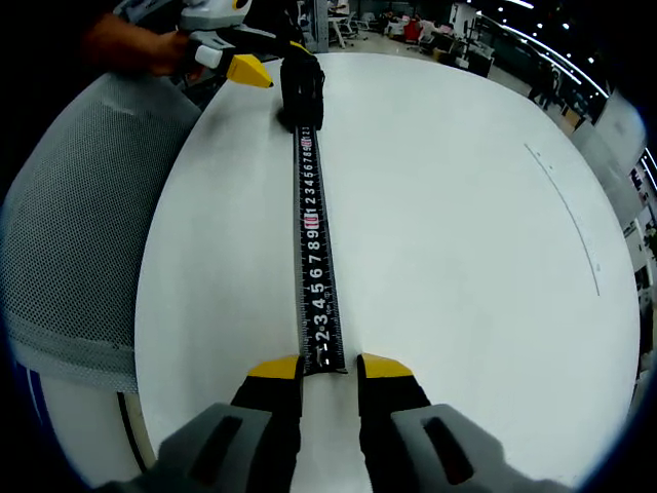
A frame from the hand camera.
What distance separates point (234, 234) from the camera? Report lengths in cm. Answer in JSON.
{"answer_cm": 16.8}
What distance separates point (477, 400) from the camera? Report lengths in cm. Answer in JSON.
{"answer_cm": 10.8}
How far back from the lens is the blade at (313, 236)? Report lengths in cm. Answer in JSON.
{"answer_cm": 15.6}
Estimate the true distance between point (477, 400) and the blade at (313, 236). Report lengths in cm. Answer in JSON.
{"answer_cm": 18.1}
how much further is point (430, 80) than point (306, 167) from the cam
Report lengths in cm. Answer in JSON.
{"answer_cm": 14.3}
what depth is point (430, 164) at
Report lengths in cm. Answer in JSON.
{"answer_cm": 20.0}
